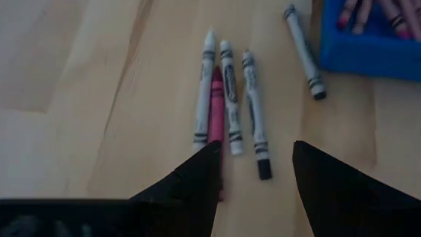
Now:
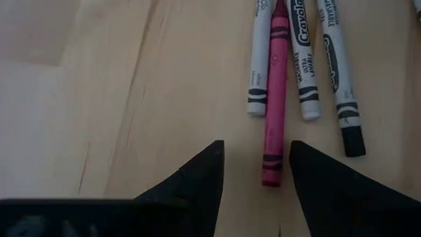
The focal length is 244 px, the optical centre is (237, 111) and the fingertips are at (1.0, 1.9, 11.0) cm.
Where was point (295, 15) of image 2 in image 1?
[227, 81]
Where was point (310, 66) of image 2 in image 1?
[236, 117]
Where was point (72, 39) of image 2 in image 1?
[57, 91]
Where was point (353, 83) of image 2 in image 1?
[265, 129]
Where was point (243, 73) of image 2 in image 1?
[189, 122]
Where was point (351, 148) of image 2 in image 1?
[263, 174]
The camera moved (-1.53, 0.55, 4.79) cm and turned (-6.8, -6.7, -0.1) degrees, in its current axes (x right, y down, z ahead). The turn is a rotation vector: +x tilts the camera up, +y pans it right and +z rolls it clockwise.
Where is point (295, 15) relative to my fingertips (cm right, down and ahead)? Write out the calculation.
Same point in image 1: (227, 81)
Lens distortion: small
Corrected for the turn = (227, 81) rotated by (6.8, 6.7, 0.1) degrees = (256, 51)
Disparity in x = 256 − 295 = -39 px
Pixels from centre = 256 − 237 = 19 px
Depth = (focal length × move right − pixels from centre × move ahead) / disparity = (244 × (-1.53) − 19 × 4.79) / (-39) = (-373.32 − 91.01) / (-39) = -464.33 / (-39) = 11.9 cm
Right of the camera = (x − centre x) × depth / focal length = (295 − 237) × 11.9 / 244 = 2.8 cm
Down from the camera = (y − centre y) × depth / focal length = (15 − 111) × 11.9 / 244 = -4.7 cm
From the fingertips = (right, down, depth) − fingertips = (2.8, -4.7, 11.9) − (1.0, 1.9, 11.0) = (1.8, -6.6, 0.9) cm
Is that point where the fingertips would close? no
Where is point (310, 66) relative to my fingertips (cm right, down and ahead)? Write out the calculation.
Same point in image 1: (236, 117)
Lens distortion: small
Corrected for the turn = (236, 117) rotated by (6.8, 6.7, 0.1) degrees = (265, 88)
Disparity in x = 265 − 310 = -45 px
Pixels from centre = 265 − 237 = 28 px
Depth = (focal length × move right − pixels from centre × move ahead) / disparity = (244 × (-1.53) − 28 × 4.79) / (-45) = (-373.32 − 134.12) / (-45) = -507.44 / (-45) = 11.3 cm
Right of the camera = (x − centre x) × depth / focal length = (310 − 237) × 11.3 / 244 = 3.4 cm
Down from the camera = (y − centre y) × depth / focal length = (66 − 111) × 11.3 / 244 = -2.1 cm
From the fingertips = (right, down, depth) − fingertips = (3.4, -2.1, 11.3) − (1.0, 1.9, 11.0) = (2.4, -4.0, 0.3) cm
Is that point where the fingertips would close? no
